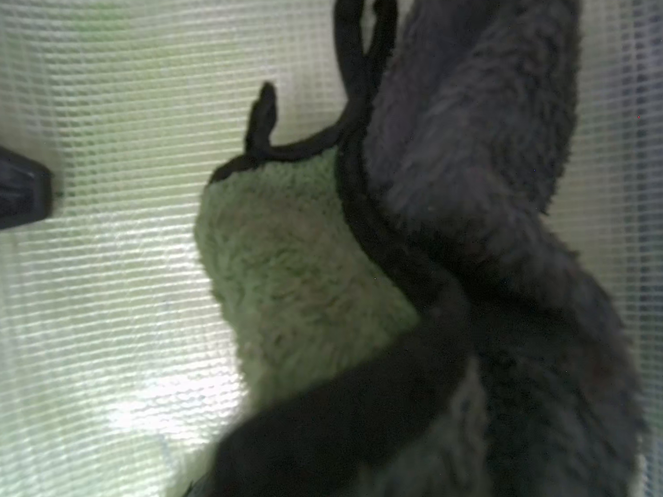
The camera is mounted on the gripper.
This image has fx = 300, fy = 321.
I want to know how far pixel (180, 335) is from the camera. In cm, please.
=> 11 centimeters or so.
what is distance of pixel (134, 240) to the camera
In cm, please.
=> Pixel (134, 240) sits about 11 centimeters away.
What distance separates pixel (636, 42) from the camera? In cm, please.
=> About 9 centimeters from the camera.
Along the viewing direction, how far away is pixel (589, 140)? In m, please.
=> The camera is 0.09 meters from pixel (589, 140).
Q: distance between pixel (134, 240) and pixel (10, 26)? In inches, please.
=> Somewhere around 3 inches.
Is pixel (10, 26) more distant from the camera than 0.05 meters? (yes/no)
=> yes
